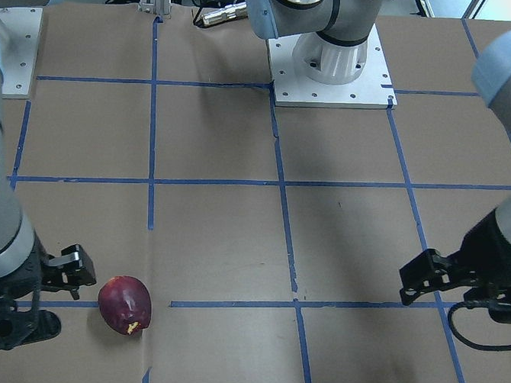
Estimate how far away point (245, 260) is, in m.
0.903
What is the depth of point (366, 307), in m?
0.866
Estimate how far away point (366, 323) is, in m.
0.856
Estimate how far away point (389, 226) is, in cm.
94.5
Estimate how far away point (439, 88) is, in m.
1.122
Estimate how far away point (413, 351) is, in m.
0.834
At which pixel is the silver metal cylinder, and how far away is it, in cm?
(227, 12), 117.3 cm
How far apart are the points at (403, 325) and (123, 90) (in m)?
0.687
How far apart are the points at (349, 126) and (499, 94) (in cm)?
55.0
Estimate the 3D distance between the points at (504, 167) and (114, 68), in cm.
79.9
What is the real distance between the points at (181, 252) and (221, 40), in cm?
51.9
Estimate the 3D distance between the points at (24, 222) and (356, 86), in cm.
85.3
